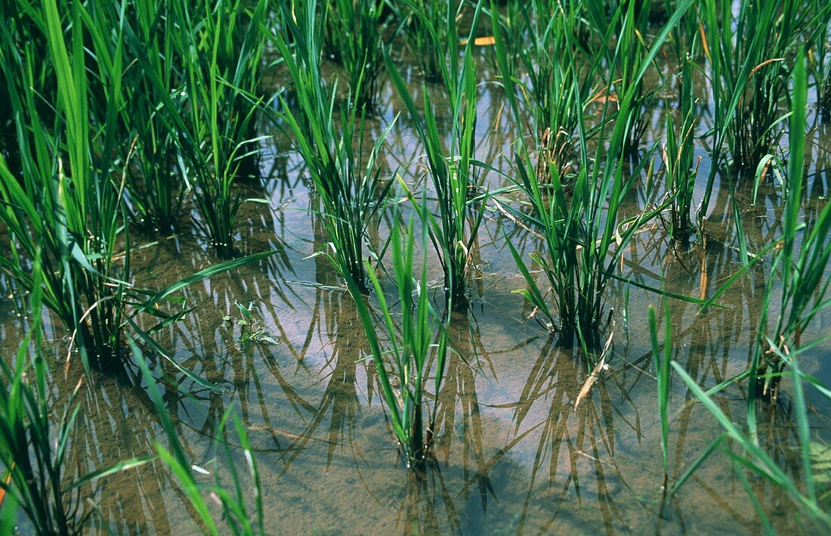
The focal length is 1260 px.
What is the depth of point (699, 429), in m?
1.743
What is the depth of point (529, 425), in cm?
179.9
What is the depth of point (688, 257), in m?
2.159
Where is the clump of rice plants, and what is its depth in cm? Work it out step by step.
Position in the image: (406, 345)
Endpoints: (396, 225), (414, 462)
Apparent size = sqrt((414 - 396)^2 + (462 - 225)^2) = 238 px
Physical size ≈ 32.0 cm
Distance = focal length * physical size / apparent size = 1260 * 32.0 / 238 = 169.4 cm
